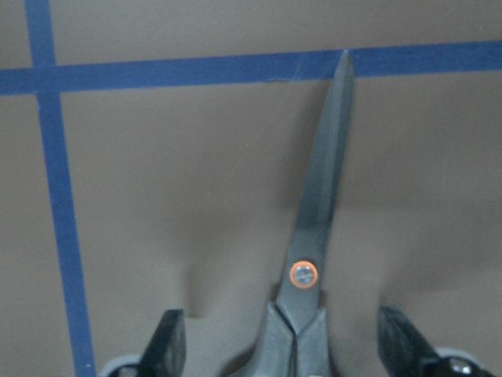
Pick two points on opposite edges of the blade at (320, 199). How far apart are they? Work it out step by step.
Physical size ≈ 10.1 cm
Edge pixels: (291, 325), (352, 65)
Apparent size = sqrt((352 - 291)^2 + (325 - 65)^2) = 267 px
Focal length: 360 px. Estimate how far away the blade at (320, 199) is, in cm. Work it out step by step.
Distance from the camera = focal length * physical size / apparent size = 360 * 10.1 / 267 = 13.6 cm
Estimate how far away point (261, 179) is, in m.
0.14
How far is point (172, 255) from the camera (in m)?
0.15
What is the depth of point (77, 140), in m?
0.14
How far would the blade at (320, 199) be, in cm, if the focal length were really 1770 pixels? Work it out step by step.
Distance from the camera = focal length * physical size / apparent size = 1770 * 10.1 / 267 = 67.0 cm
